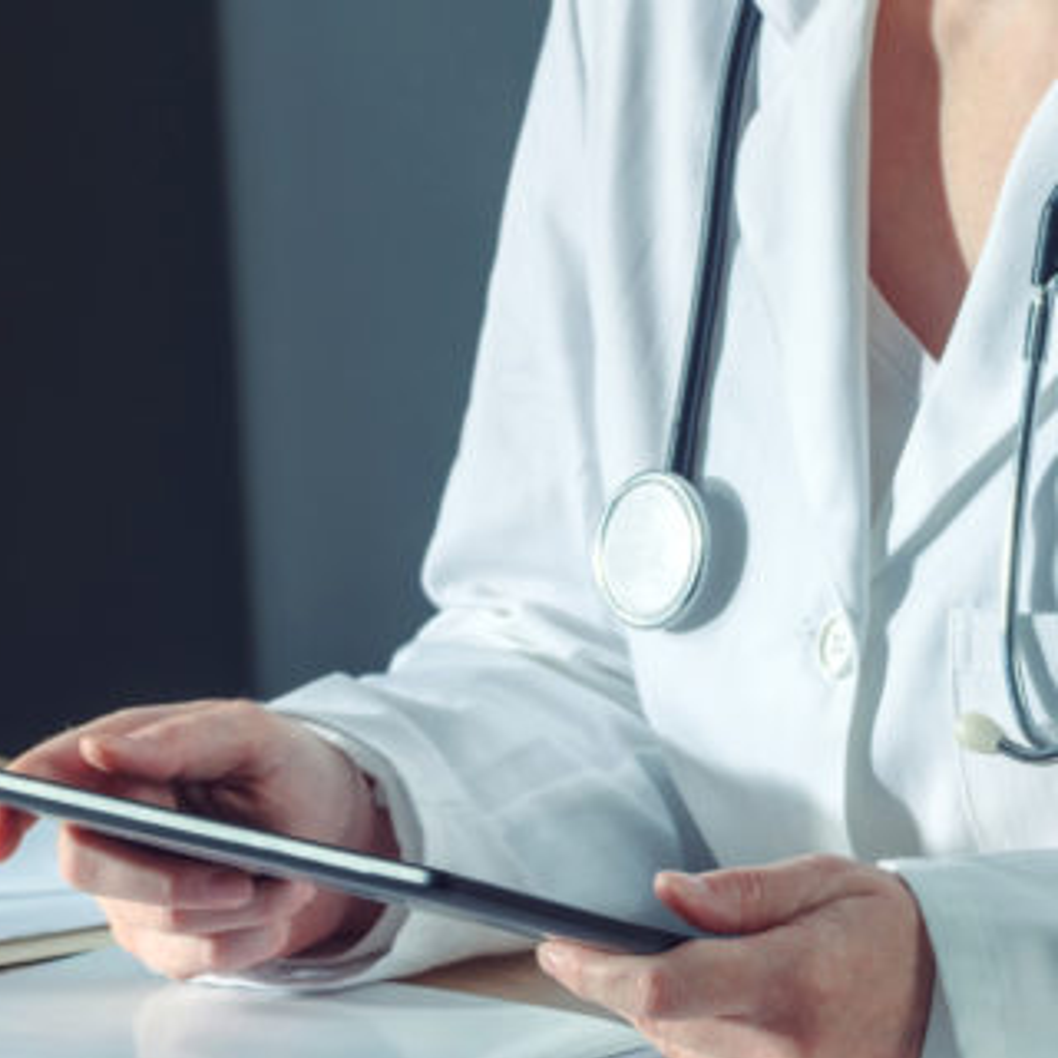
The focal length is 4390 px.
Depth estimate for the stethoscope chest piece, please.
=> 136 cm.
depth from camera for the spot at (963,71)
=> 135 cm.
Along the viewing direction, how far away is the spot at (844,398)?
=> 131 cm.
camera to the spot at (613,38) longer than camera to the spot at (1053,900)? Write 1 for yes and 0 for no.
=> 1
